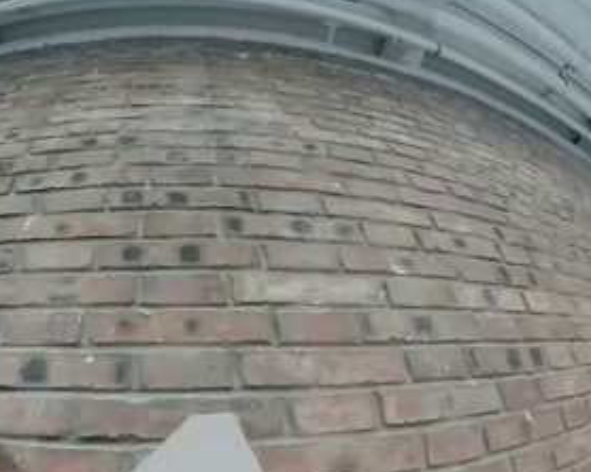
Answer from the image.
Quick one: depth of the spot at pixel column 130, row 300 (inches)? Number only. 14.4
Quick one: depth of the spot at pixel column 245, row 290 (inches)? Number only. 16.9
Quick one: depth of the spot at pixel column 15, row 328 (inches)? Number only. 11.2
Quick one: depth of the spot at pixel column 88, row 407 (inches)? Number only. 10.2
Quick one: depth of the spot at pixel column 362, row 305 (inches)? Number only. 18.9
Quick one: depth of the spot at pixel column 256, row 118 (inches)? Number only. 29.8
